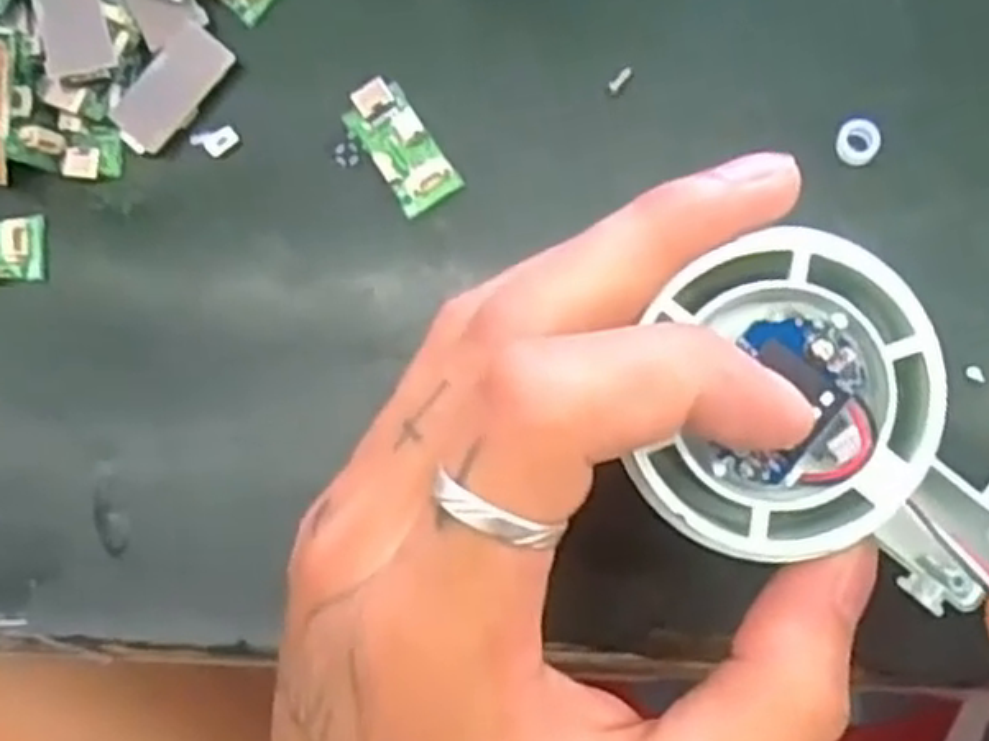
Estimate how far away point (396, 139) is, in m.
0.248
